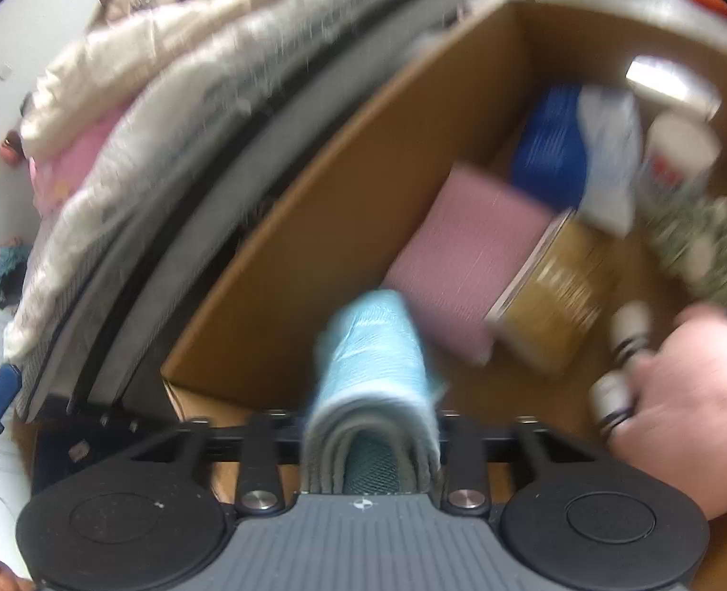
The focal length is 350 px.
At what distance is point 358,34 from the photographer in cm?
51.2

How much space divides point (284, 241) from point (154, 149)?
36.4cm

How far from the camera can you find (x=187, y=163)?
430 mm

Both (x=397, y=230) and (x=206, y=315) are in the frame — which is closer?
(x=206, y=315)

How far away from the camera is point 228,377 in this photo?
18.8cm

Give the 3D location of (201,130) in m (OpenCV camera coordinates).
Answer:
(-0.221, -0.228, 0.415)

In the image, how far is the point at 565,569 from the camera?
1.33 inches

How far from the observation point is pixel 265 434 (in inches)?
3.20

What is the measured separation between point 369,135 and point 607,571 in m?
0.195

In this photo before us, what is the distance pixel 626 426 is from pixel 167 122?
1.816 ft

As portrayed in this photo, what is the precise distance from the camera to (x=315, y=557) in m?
0.042

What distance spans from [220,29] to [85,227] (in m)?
0.345

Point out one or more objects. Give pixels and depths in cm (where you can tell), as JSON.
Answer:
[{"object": "rolled towel", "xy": [373, 364]}, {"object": "gold box", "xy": [561, 293], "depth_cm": 16.0}, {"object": "blue pack", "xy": [557, 150], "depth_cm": 18.9}, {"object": "pink toy", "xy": [690, 407]}]

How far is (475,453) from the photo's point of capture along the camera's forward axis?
0.237ft

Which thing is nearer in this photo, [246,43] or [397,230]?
[397,230]

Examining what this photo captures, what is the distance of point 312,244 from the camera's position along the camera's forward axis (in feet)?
0.609

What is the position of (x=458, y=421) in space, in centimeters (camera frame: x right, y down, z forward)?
(2.6, 3.4, 8.9)

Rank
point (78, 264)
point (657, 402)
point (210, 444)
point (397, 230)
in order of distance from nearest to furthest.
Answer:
point (210, 444) → point (657, 402) → point (397, 230) → point (78, 264)
